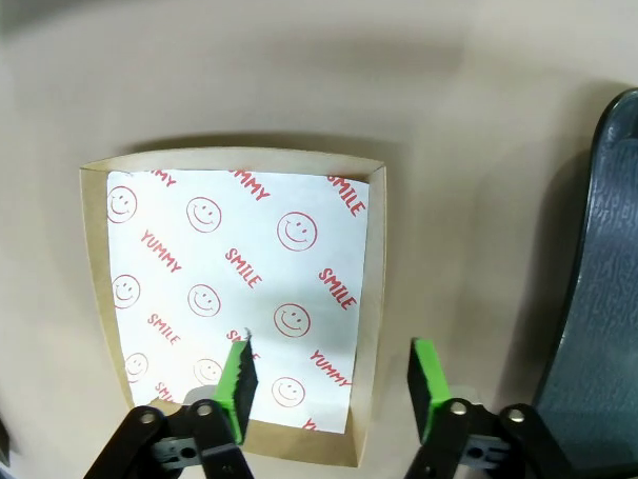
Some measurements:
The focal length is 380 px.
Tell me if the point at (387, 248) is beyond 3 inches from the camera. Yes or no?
Yes.

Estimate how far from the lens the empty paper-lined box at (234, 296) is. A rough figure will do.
7 inches.

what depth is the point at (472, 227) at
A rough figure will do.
6 inches.

